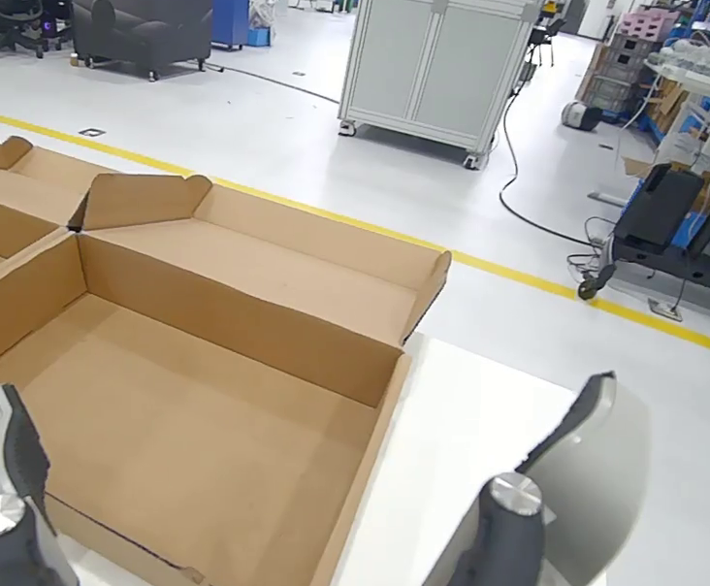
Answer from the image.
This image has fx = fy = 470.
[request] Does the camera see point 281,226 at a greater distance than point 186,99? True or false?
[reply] False.
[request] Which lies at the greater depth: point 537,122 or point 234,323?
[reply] Point 537,122.
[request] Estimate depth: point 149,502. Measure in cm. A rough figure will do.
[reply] 28cm.
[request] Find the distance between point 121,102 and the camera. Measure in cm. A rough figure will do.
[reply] 306cm.
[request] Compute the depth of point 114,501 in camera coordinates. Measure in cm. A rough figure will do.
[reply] 28cm.
